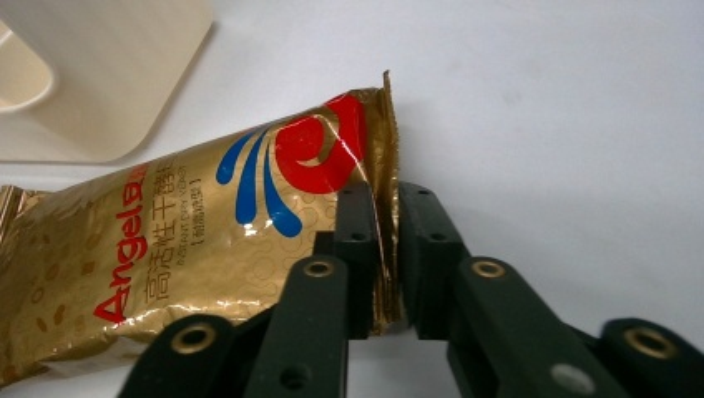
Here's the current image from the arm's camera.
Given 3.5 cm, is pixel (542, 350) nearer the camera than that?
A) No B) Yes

A)

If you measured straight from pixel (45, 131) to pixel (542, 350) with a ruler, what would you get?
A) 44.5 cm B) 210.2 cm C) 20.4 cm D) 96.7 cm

C)

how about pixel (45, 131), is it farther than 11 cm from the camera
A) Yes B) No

A)

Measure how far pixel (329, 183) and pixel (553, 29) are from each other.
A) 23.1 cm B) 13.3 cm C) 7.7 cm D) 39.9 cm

B)

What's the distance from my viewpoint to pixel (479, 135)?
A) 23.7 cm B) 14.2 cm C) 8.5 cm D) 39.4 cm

B)

